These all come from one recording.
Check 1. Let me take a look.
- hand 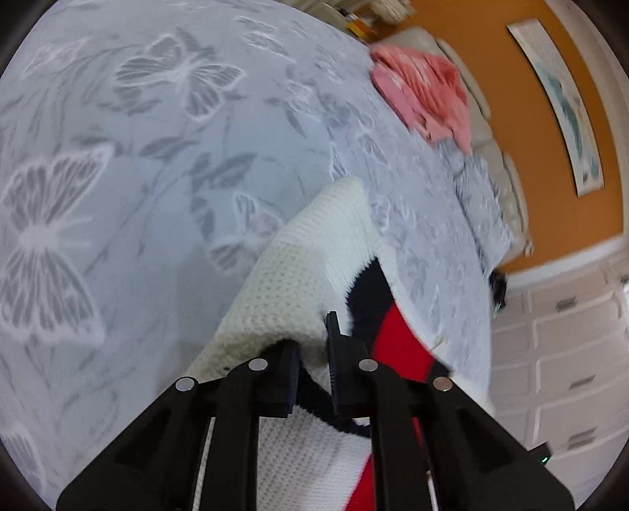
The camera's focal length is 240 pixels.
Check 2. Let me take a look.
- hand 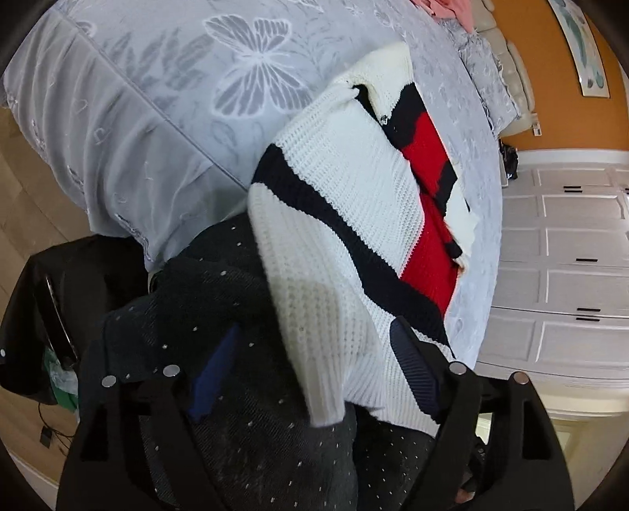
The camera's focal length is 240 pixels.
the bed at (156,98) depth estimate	129 mm
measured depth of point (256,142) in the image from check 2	177 mm
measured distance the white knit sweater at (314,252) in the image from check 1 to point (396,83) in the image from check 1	794 mm
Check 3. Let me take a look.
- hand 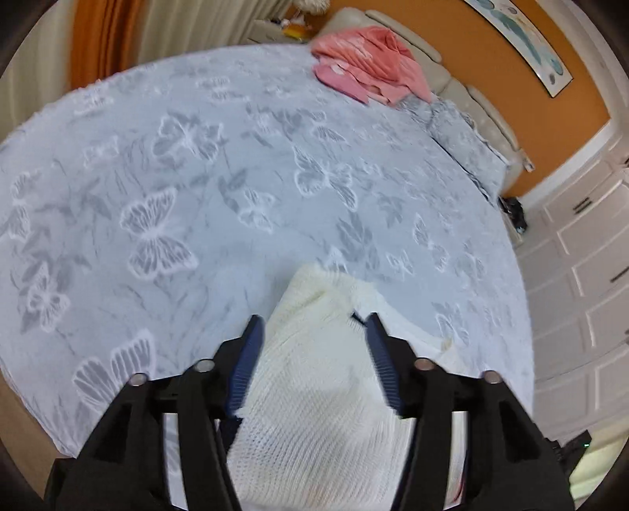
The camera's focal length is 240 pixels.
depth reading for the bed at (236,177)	321 mm
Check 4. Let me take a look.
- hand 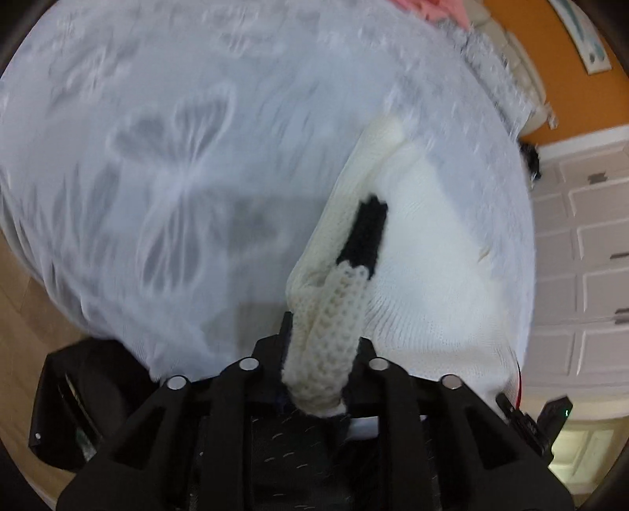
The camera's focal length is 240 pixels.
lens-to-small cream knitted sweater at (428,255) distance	261 mm
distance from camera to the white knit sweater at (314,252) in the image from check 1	153 mm
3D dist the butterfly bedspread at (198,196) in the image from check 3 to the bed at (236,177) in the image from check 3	69 mm
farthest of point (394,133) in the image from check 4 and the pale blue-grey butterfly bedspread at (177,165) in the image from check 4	point (394,133) in the image from check 4
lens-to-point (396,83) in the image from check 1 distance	626 mm
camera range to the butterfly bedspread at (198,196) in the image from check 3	276 mm
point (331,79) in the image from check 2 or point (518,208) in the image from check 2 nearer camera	point (331,79) in the image from check 2
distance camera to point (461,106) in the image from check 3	1190 mm
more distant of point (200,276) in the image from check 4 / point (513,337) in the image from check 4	point (513,337) in the image from check 4
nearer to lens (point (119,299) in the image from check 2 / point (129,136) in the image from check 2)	point (129,136) in the image from check 2
